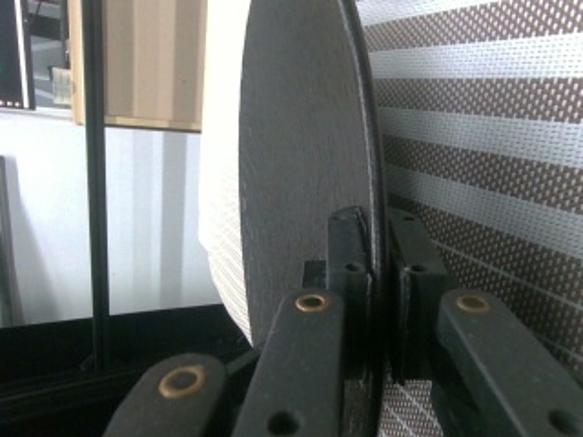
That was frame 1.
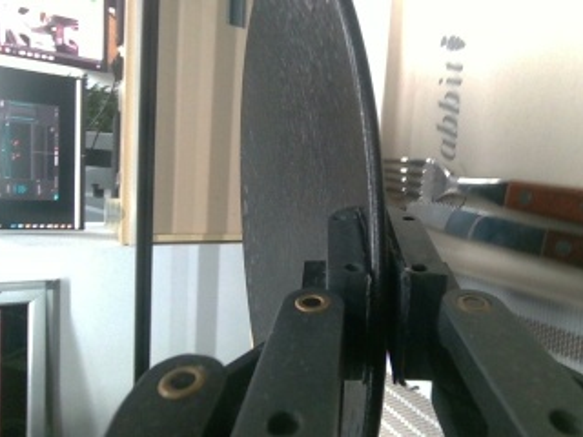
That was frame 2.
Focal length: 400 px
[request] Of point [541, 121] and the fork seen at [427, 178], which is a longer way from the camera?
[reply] The fork seen at [427, 178]
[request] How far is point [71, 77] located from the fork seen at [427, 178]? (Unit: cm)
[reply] About 170.2 centimeters
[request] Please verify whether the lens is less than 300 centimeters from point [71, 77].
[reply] Yes
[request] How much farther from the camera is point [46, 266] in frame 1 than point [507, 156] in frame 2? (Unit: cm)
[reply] 109.0 centimeters
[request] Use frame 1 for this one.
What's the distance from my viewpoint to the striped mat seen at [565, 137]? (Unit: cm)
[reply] About 9.8 centimeters
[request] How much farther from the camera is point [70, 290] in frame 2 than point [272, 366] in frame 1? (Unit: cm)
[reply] 122.5 centimeters
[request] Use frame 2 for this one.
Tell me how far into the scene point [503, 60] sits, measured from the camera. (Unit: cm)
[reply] About 18.6 centimeters
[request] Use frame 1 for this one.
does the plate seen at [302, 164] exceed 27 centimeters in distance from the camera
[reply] No
